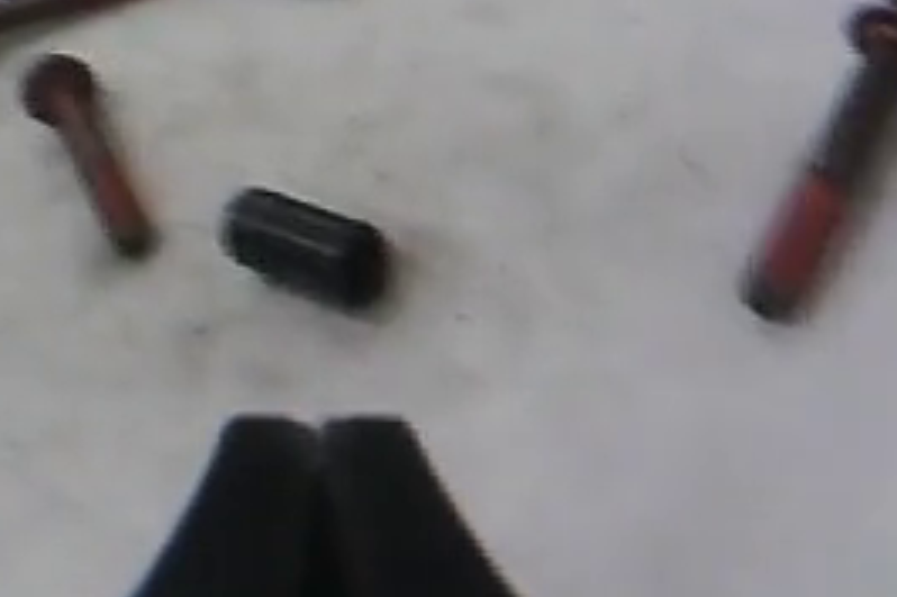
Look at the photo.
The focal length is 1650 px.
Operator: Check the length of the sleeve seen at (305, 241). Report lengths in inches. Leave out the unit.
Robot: 1.6
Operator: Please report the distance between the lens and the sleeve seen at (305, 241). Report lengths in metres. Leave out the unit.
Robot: 0.345
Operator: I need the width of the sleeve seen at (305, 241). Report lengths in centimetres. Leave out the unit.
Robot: 1.8
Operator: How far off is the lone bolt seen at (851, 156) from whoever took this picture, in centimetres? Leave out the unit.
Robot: 31.7
